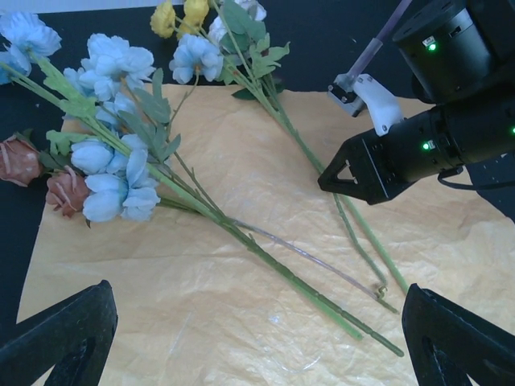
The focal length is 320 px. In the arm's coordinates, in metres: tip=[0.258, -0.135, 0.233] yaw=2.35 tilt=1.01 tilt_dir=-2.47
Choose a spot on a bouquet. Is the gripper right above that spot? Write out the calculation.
Bouquet: pixel (109, 170)
Where the gripper would land: (217, 359)
Error right in the picture ≈ -0.124 m
Error up in the picture ≈ 0.165 m
Picture right, in the arm's axes = (cos(yaw), sin(yaw)) = (cos(2.35), sin(2.35)) = (-0.703, 0.711)
Picture up, in the arm's axes = (-sin(yaw), cos(yaw)) = (-0.711, -0.703)
Move = error right * picture right + error up * picture up = -0.124 * (-0.703, 0.711) + 0.165 * (-0.711, -0.703) = (-0.030, -0.204) m
Target = tip + move = (0.258, -0.135) + (-0.030, -0.204) = (0.228, -0.339) m
Length of the move = sqrt((-0.030)^2 + (-0.204)^2) = 0.206 m
Lined up (within 0.02 m)? 0.206 >= 0.02, so no
